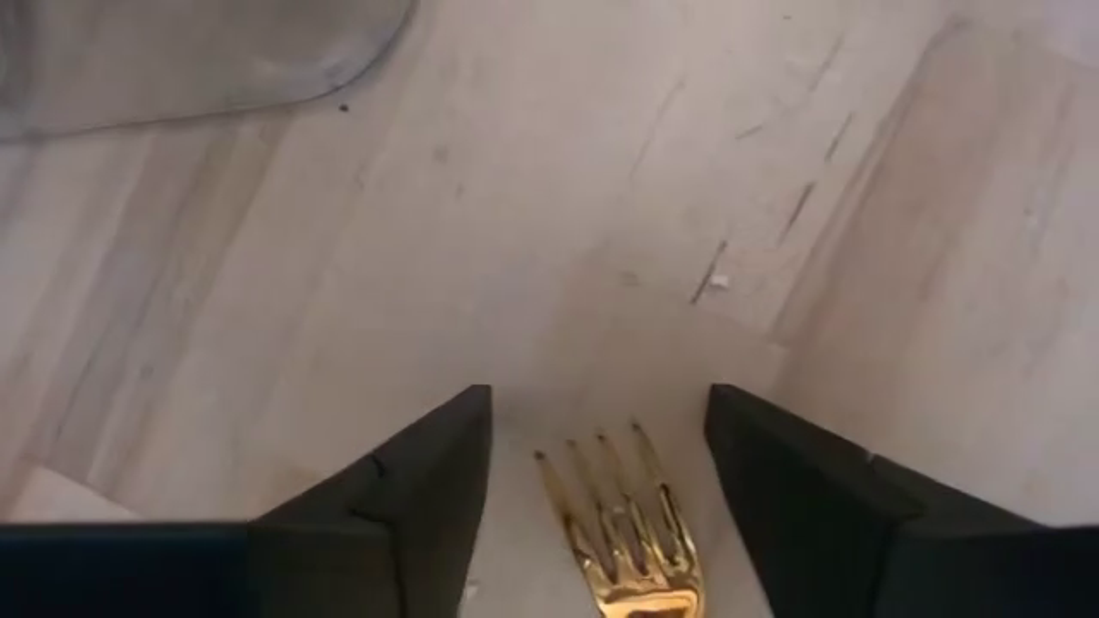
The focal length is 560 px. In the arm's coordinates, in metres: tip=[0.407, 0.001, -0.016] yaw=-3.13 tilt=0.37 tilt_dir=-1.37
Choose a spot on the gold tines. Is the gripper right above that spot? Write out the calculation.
Gold tines: pixel (631, 522)
Where the gripper would land: (605, 410)
Error right in the picture ≈ 0.005 m
Error up in the picture ≈ -0.020 m
Picture right, in the arm's axes = (cos(yaw), sin(yaw)) = (cos(-3.13), sin(-3.13)) = (-1.000, -0.012)
Picture up, in the arm's axes = (-sin(yaw), cos(yaw)) = (0.012, -1.000)
Move = error right · picture right + error up · picture up = 0.005 · (-1.000, -0.012) + (-0.020) · (0.012, -1.000) = (-0.005, 0.020) m
Target = tip + move = (0.407, 0.001) + (-0.005, 0.020) = (0.402, 0.021) m
Distance to move = √((-0.005)² + 0.020²) = 0.021 m
Lined up (within 0.02 m)? 0.021 ≥ 0.02, so no
